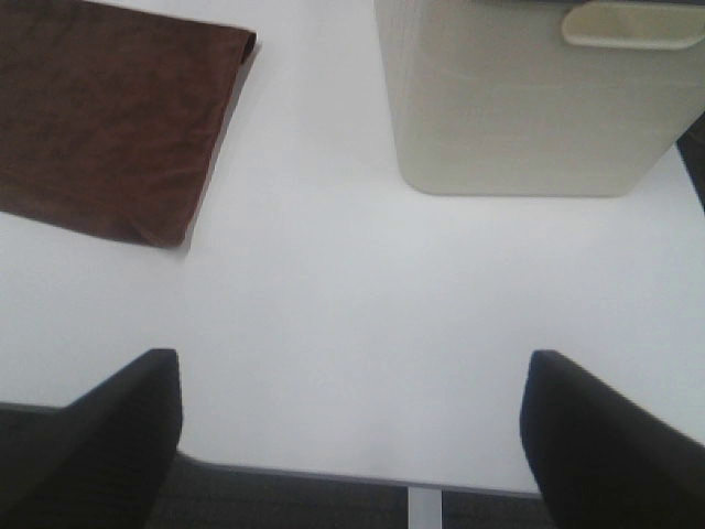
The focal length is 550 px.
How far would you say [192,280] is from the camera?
41.9 cm

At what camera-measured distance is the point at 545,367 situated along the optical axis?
0.358 ft

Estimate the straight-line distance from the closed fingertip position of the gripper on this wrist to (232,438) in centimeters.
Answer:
26.0

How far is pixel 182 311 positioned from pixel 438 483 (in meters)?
0.21

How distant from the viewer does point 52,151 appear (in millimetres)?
483

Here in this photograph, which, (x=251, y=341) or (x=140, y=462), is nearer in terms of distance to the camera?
(x=140, y=462)

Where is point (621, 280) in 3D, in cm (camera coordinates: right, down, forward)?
(21.2, 2.7, 43.7)

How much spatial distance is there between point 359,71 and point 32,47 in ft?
1.08

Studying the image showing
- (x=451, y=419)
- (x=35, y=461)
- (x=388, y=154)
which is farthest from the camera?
(x=388, y=154)

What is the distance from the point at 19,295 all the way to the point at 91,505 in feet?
1.25

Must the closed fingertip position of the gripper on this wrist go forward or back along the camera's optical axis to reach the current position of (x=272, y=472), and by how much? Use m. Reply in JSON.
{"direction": "forward", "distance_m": 0.220}

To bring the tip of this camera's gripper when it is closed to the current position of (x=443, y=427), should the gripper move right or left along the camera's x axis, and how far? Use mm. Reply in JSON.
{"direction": "right", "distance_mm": 59}

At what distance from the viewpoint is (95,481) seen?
0.273ft

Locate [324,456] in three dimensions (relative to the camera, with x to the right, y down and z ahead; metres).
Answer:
(-0.018, 0.132, 0.347)

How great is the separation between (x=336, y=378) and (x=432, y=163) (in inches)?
7.28

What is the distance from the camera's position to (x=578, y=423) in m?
0.10

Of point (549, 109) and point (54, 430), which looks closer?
point (54, 430)

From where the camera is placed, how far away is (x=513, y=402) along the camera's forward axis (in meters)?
0.37

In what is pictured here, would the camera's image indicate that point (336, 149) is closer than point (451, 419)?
No

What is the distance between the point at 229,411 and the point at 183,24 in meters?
0.42

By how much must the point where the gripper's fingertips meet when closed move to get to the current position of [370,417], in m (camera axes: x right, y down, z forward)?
(0.012, 0.081, 0.242)

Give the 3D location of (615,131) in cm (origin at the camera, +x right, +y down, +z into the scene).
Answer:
(19.1, -8.3, 40.4)

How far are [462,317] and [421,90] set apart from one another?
0.17 metres

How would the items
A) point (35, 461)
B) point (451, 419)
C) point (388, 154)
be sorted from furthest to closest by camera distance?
point (388, 154) → point (451, 419) → point (35, 461)

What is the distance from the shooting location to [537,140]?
16.18 inches

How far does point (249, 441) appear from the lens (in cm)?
35.0

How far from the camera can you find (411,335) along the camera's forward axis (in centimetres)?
39.9
